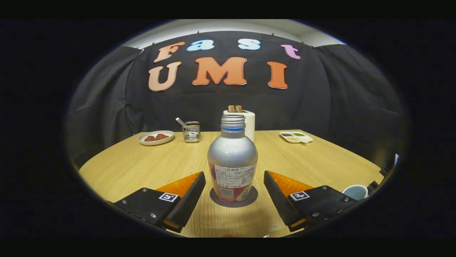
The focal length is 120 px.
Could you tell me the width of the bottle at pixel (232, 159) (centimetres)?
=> 6.8 cm.
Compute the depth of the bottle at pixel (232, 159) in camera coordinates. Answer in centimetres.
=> 14.0 cm.
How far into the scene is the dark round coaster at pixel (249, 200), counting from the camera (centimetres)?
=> 19.3 cm.
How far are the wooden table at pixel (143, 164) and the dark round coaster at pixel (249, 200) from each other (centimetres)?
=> 34.6 cm.
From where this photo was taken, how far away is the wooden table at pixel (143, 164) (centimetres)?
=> 29.4 cm.
